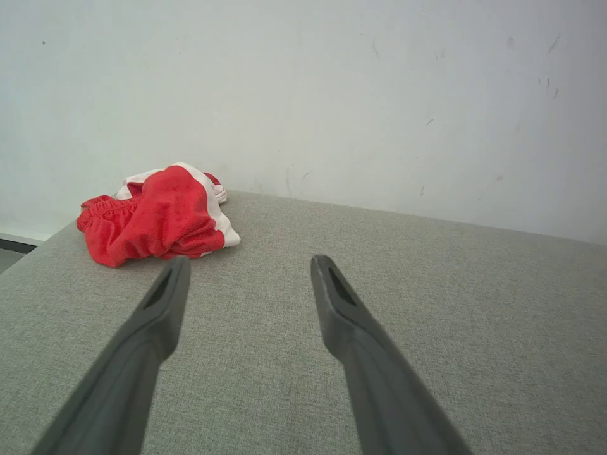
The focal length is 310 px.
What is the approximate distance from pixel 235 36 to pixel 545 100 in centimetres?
54.1

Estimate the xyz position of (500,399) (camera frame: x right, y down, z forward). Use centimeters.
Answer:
(14.8, 13.0, 24.2)

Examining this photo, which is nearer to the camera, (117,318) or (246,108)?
(117,318)

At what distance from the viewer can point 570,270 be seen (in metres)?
0.415

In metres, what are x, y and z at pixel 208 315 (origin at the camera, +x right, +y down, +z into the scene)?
(-0.086, 0.080, 0.270)

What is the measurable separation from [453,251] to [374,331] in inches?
14.95

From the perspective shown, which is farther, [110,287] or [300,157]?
[300,157]

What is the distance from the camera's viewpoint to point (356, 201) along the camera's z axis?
2.247 feet

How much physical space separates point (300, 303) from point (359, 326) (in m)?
0.224

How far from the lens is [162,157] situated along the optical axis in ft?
2.239

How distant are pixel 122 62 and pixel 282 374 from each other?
67.2cm

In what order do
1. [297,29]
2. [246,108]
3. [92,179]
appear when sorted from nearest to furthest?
[297,29], [246,108], [92,179]

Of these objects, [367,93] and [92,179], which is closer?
[367,93]

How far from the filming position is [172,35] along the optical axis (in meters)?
0.563

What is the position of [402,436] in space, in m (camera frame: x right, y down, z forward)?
(0.018, 0.037, 0.055)

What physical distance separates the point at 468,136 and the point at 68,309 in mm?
663

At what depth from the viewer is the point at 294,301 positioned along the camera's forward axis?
0.297 meters

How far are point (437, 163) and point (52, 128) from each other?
2.833ft

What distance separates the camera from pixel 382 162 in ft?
2.101

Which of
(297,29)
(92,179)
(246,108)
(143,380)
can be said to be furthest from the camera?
(92,179)

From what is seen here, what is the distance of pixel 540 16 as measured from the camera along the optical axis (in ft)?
1.669

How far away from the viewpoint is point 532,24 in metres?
0.514

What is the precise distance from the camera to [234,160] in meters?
0.670
